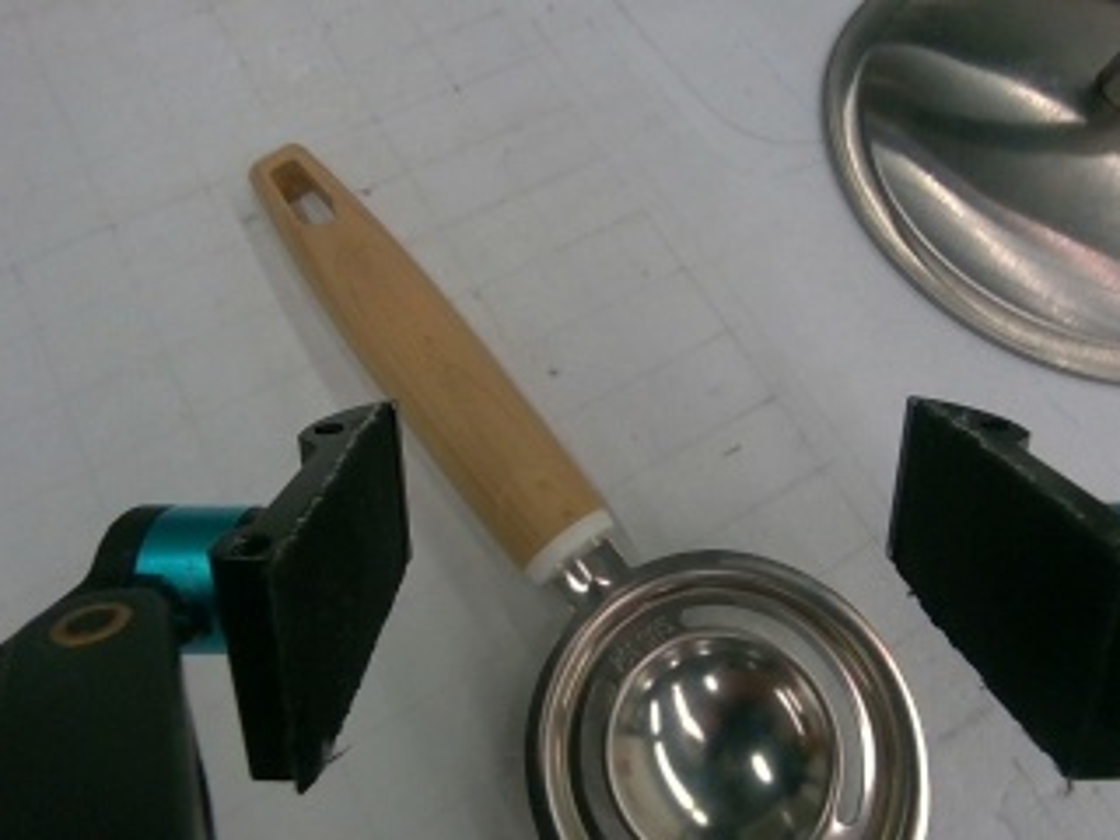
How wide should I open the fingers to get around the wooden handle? 2.1 cm
